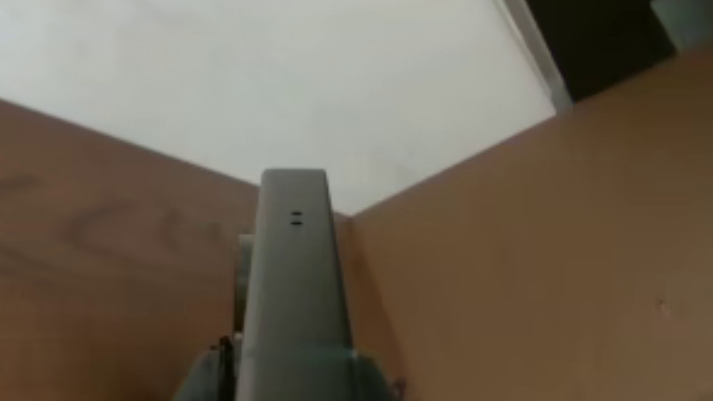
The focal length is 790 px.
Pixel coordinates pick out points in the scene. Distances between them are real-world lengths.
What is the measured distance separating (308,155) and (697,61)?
551mm

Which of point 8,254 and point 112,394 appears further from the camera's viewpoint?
point 112,394

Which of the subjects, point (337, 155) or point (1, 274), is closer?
point (1, 274)

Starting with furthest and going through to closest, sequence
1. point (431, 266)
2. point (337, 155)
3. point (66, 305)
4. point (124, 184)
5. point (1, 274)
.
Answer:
1. point (431, 266)
2. point (337, 155)
3. point (124, 184)
4. point (66, 305)
5. point (1, 274)

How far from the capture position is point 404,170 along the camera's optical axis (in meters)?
1.151

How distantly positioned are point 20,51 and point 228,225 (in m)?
0.361

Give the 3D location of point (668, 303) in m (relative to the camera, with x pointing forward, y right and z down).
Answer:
(1.059, 0.402, 0.130)

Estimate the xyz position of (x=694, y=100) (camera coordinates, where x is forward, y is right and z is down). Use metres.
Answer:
(1.071, 0.453, -0.136)

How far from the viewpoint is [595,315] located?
109.7 centimetres

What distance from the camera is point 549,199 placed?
3.745 feet

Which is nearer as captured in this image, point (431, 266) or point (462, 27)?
point (462, 27)

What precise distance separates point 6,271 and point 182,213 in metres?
0.270

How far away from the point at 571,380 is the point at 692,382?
5.82 inches

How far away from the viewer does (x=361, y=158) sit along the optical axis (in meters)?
1.034

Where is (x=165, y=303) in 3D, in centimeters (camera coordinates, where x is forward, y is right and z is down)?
(68.4, -16.6, 8.8)

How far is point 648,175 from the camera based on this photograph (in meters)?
1.087

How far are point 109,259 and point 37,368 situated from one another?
0.137 meters

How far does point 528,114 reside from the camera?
112.6 cm

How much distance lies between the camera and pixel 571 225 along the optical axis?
1125 mm

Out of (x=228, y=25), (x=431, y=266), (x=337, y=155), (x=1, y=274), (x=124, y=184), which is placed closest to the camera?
(x=1, y=274)

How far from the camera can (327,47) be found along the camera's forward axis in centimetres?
71.2

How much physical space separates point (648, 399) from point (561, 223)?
0.249 meters

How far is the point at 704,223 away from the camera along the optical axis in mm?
1050
